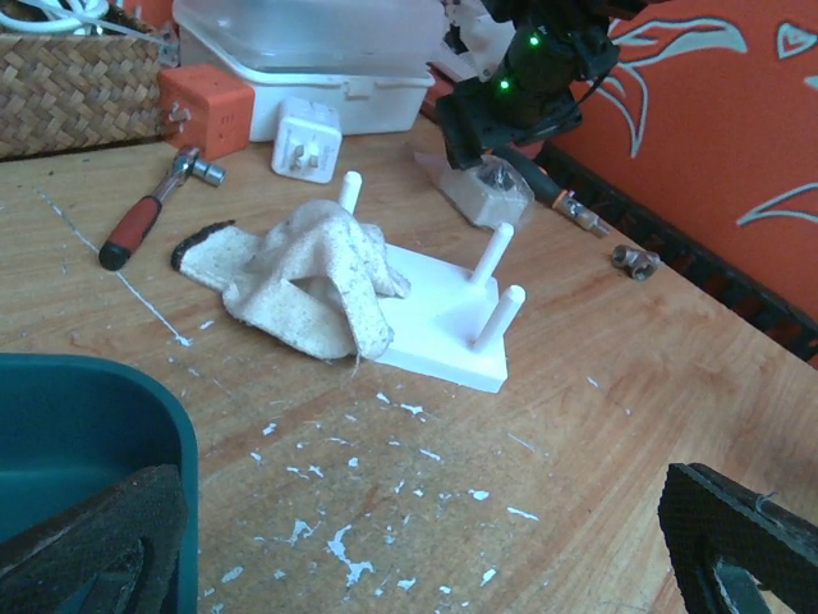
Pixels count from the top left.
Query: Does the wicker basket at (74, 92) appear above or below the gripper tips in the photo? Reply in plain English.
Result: The wicker basket at (74, 92) appears above the gripper tips in the photo.
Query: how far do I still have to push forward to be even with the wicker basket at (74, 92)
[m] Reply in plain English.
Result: About 0.314 meters.
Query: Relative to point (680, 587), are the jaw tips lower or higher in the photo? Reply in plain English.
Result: In the photo, the jaw tips appear higher than point (680, 587).
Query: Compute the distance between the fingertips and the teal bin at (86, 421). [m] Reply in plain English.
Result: I'd put it at 0.179 meters.
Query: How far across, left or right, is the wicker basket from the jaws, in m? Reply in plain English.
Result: Close to 0.252 meters left.
